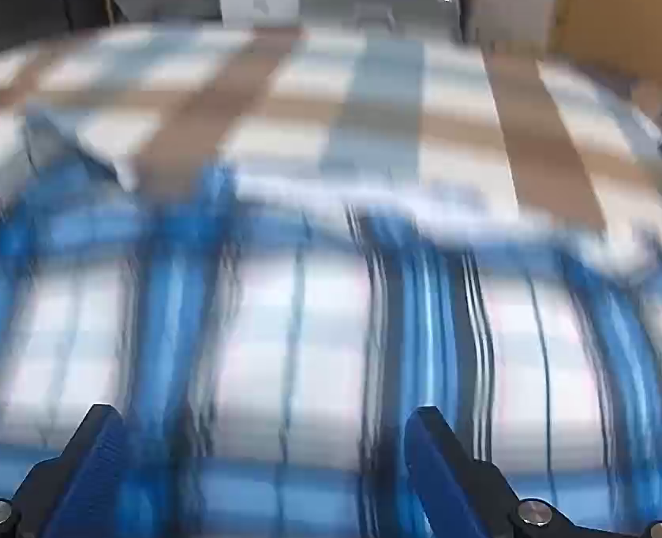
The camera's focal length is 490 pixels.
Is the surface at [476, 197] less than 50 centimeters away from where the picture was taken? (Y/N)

Y.

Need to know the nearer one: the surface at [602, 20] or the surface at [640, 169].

The surface at [640, 169].

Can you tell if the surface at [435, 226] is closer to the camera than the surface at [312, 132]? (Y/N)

Y.

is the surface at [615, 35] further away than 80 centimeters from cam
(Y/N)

Y.

